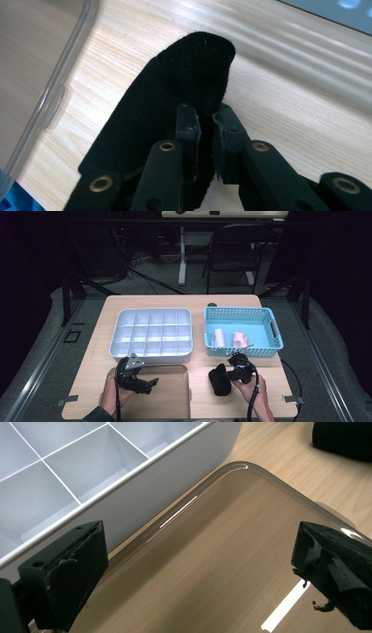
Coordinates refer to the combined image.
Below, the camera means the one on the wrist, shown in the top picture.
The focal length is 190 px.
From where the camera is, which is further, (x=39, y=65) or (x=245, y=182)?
(x=39, y=65)

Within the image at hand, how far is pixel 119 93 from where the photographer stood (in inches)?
6.15

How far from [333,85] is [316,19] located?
45 millimetres

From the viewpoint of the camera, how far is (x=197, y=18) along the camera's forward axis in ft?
0.479

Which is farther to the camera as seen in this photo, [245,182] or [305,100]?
[305,100]

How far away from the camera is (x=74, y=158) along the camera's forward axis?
0.525 feet

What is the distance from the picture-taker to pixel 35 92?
178mm

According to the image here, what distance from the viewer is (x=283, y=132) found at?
124 mm

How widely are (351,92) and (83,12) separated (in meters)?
0.218

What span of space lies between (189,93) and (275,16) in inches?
3.42

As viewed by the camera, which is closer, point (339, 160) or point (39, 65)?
point (339, 160)

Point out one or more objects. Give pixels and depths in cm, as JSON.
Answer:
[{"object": "black fabric", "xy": [176, 88], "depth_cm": 10.6}]

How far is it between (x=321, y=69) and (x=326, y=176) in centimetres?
9.1

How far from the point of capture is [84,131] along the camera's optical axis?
0.527 feet

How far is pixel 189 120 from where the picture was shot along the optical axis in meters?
0.087

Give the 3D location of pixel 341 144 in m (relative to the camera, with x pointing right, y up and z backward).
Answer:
(0.096, -0.024, -0.116)

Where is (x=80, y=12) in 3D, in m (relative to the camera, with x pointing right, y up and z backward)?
(-0.097, 0.085, -0.174)

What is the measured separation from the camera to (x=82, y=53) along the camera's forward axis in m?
0.169
